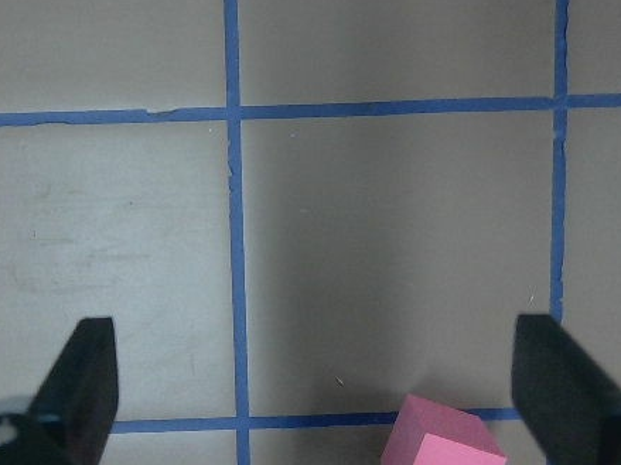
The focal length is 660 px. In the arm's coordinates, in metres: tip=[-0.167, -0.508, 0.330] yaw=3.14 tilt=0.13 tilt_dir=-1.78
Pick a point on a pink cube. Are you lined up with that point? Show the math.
Pink cube: at (442, 461)
Spot straight below the gripper: (280, 188)
Gap right in the image ~ 0.104 m
Gap up in the image ~ -0.182 m
Image right, in the arm's axes = (cos(yaw), sin(yaw)) = (cos(3.14), sin(3.14)) = (-1.000, 0.002)
Image up, in the arm's axes = (-sin(yaw), cos(yaw)) = (-0.002, -1.000)
Move = gap right * image right + gap up * image up = 0.104 * (-1.000, 0.002) + (-0.182) * (-0.002, -1.000) = (-0.104, 0.182) m
Target = tip + move = (-0.167, -0.508) + (-0.104, 0.182) = (-0.271, -0.326) m
Length of the move = sqrt((-0.104)**2 + 0.182**2) = 0.210 m
Lined up (within 0.02 m)? 0.210 >= 0.02, so no
